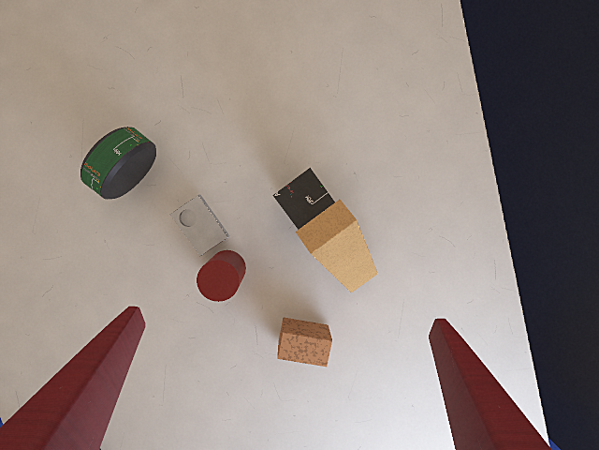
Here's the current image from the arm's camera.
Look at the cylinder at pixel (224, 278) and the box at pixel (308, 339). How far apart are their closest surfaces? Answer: 76 millimetres
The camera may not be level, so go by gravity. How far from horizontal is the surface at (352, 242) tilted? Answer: 59°
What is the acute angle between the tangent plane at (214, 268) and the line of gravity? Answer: 90°
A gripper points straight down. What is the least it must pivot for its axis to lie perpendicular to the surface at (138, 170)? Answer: 90°
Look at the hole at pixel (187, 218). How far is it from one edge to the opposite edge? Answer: 22 millimetres
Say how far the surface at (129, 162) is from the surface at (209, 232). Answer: 124 millimetres
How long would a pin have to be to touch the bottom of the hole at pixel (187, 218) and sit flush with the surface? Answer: 8 millimetres
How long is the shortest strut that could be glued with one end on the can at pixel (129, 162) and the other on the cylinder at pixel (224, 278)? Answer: 131 millimetres
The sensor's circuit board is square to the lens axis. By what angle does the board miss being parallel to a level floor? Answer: 7°
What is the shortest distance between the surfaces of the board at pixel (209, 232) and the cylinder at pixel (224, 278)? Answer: 9 millimetres
